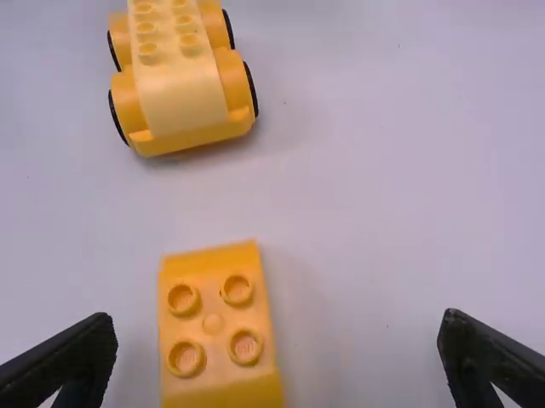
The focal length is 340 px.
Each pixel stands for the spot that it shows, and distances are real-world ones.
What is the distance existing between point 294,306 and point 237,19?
0.632ft

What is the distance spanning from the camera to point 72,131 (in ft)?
0.55

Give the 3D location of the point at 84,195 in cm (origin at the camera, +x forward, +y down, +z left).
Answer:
(14.5, -0.5, 8.3)

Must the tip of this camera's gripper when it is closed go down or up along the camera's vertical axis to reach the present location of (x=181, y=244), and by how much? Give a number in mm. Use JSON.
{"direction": "up", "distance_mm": 20}

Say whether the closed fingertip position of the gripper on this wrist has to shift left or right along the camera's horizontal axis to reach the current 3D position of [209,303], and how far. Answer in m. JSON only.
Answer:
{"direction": "left", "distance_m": 0.019}

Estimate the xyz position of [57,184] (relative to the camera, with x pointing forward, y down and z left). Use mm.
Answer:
(149, -11, 98)

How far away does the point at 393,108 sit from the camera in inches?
6.65

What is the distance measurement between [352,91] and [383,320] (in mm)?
119

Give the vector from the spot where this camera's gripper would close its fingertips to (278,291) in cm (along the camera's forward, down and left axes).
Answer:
(2.5, -0.5, -0.1)

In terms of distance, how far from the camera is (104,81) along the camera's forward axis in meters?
0.19

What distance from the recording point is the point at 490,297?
11.6 cm

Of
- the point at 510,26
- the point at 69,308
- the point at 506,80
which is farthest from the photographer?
the point at 510,26

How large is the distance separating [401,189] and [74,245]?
136 millimetres

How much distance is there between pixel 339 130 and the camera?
0.16m

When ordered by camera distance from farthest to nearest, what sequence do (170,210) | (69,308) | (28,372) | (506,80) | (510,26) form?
(510,26) → (506,80) → (170,210) → (69,308) → (28,372)

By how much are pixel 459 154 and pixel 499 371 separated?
10.7cm

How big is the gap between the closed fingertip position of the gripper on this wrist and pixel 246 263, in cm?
2.1

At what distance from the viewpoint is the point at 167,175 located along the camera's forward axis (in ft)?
0.49

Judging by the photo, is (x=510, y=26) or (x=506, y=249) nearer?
(x=506, y=249)

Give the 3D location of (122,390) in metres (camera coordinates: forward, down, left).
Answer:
(0.104, 0.058, 0.048)

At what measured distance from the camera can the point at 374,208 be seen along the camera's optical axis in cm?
13.7

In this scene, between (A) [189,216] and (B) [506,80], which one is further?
(B) [506,80]

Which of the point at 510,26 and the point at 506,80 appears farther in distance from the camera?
the point at 510,26

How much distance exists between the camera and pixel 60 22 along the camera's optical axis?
22.5cm

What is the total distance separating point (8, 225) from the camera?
138mm

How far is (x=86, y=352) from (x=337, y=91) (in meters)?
0.16

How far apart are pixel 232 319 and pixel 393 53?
179mm
